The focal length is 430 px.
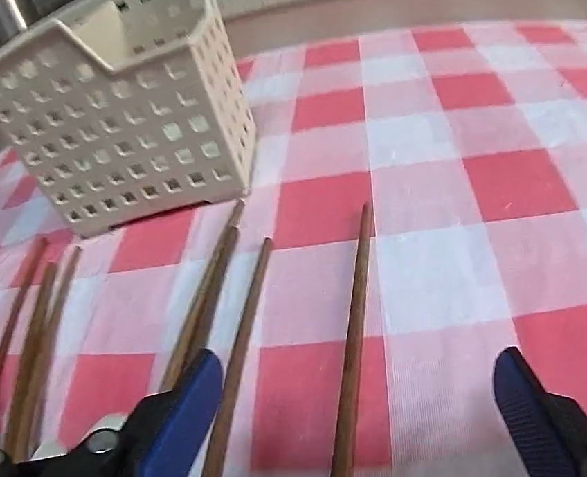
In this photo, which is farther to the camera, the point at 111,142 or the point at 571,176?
the point at 111,142

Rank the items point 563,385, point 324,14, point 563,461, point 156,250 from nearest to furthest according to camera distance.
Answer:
point 563,461 → point 563,385 → point 156,250 → point 324,14

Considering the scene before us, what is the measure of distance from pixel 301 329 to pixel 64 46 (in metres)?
0.194

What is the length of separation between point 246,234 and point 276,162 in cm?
6.8

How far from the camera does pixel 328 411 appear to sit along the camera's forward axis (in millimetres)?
161

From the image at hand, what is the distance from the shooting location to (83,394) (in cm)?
19.9

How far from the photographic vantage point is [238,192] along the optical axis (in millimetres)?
268

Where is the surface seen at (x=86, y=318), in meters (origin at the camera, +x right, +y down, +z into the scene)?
(-0.128, 0.047, 0.237)

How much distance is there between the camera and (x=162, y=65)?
203mm

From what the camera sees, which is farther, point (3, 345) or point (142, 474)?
point (3, 345)

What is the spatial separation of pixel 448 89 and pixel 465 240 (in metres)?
0.161

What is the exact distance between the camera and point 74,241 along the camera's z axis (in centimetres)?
29.8

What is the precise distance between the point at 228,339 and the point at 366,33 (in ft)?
1.206

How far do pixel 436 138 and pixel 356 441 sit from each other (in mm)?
198

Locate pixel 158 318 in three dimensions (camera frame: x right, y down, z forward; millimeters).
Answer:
(-74, 42, 221)

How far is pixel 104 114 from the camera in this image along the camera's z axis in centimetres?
22.2

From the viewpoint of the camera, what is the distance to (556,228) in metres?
0.188

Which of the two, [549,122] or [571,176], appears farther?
[549,122]

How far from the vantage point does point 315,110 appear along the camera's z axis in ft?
1.075

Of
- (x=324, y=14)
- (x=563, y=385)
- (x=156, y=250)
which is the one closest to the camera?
(x=563, y=385)

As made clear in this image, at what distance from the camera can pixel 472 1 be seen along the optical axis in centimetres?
37.7

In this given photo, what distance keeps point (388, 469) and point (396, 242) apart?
0.369ft

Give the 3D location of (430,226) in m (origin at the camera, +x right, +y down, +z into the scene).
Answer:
(0.071, -0.007, 0.214)
